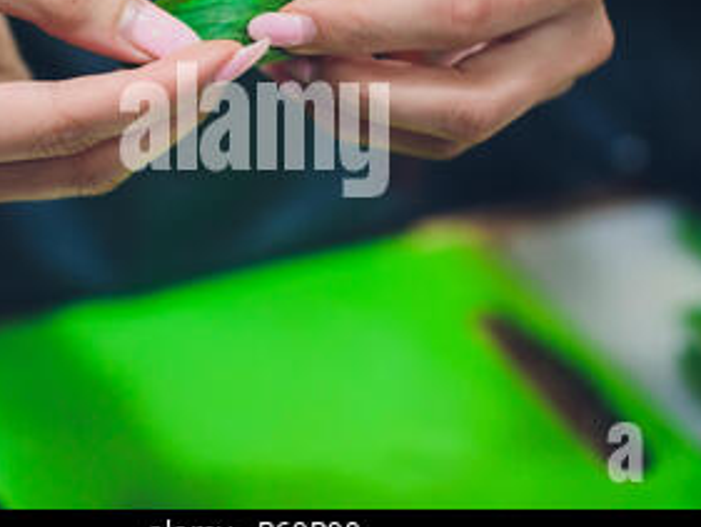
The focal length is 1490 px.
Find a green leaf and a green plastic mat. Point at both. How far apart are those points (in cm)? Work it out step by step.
Green leaf: pixel (228, 11), depth ≈ 42.5 cm
Green plastic mat: pixel (250, 395), depth ≈ 59.1 cm
Difference in the image plane ≈ 13.6 cm
Depth difference = 59.1 − 42.5 = 16.6 cm
Total distance = √(difference in the image plane² + depth difference²) = √(13.6² + 16.6²) = 21.5 cm
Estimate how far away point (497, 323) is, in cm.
63.7
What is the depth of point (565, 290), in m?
0.693
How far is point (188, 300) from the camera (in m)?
0.637
